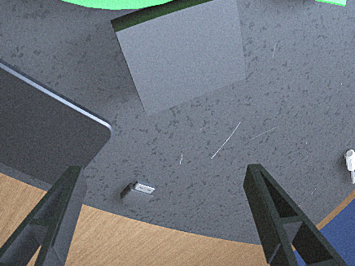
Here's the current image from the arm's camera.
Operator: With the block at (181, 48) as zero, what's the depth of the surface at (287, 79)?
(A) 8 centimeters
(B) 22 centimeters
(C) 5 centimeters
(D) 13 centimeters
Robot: A
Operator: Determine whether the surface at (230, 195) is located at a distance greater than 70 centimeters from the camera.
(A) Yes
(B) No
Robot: B
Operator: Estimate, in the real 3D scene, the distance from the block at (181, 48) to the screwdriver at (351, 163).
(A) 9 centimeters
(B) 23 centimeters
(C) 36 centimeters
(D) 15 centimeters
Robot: C
